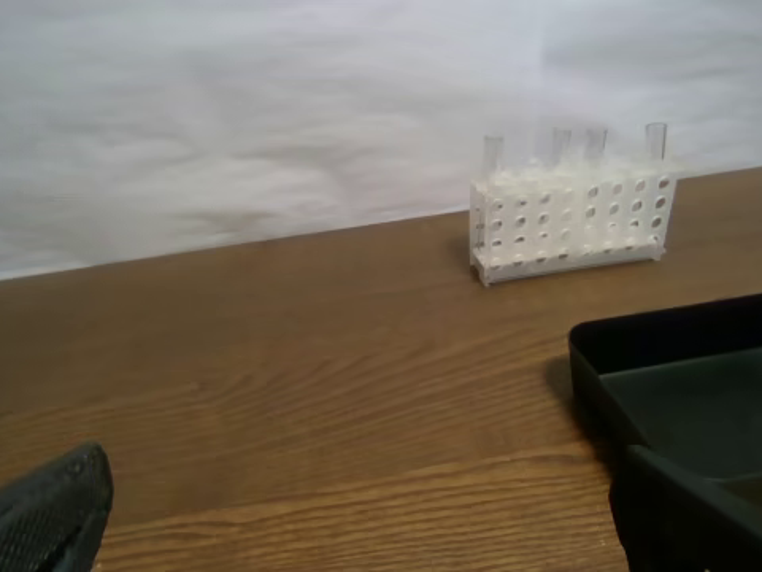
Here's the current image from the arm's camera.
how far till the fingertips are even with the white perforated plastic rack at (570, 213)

38.3 centimeters or so.

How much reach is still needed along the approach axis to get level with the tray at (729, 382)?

It's 22.5 centimeters.

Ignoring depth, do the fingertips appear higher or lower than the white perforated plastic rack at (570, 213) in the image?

The fingertips are lower in the image.

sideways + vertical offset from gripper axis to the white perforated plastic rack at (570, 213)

The in-plane displacement from the gripper axis to the white perforated plastic rack at (570, 213) amounts to 16.7 centimeters to the right and 7.3 centimeters down.

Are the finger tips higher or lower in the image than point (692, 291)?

In the image, the finger tips appear lower than point (692, 291).

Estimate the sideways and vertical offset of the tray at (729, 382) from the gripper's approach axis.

In the end effector's frame, pointing the fingers straight at the tray at (729, 382) calls for a shift of 23.7 centimeters to the right and 13.7 centimeters down.

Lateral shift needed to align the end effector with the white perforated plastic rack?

Roughly 16.7 centimeters to the right for the white perforated plastic rack.

